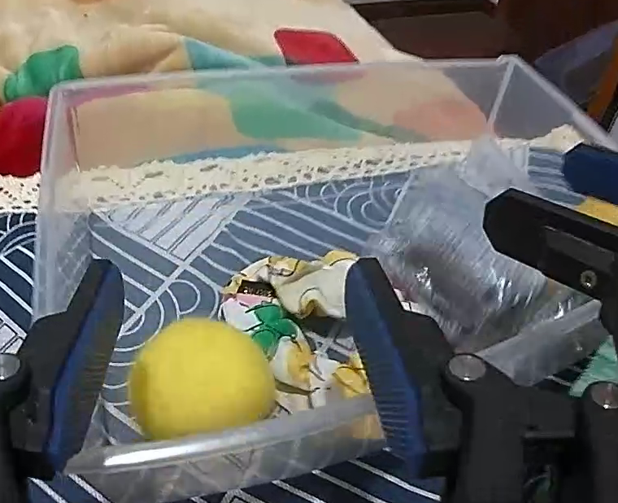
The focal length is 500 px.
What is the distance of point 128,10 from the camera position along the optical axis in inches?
19.19

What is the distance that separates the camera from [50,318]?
0.091 meters

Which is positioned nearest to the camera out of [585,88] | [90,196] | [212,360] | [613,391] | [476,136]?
[613,391]

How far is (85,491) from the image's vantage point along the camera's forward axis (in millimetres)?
150

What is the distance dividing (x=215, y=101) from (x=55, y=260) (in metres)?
0.115

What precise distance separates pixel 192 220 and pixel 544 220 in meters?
0.168

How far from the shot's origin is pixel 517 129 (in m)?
0.274

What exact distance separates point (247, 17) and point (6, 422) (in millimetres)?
554

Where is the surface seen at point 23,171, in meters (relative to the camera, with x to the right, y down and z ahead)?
(-0.229, -0.057, 0.353)

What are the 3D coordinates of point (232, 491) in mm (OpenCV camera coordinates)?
(-24, 87, 164)

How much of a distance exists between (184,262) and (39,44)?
1.291ft

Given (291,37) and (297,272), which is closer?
(297,272)

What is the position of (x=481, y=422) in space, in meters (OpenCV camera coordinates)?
(0.027, 0.028, 0.072)

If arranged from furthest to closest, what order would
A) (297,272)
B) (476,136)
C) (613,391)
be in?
(476,136)
(297,272)
(613,391)

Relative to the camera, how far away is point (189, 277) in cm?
22.0

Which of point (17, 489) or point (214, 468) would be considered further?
point (214, 468)

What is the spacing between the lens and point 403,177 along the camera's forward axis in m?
0.290

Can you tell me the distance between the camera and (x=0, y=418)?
6.5cm

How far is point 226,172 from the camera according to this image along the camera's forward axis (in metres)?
0.259

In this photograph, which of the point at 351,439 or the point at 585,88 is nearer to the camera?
the point at 351,439

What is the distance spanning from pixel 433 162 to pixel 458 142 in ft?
0.068

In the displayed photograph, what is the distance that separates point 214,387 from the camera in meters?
0.147

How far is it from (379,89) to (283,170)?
0.224 feet
